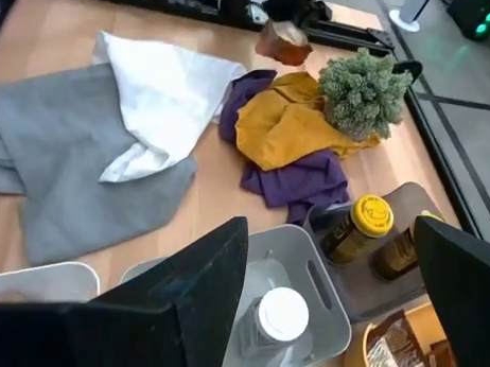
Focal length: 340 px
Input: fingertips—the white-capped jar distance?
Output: 213 mm
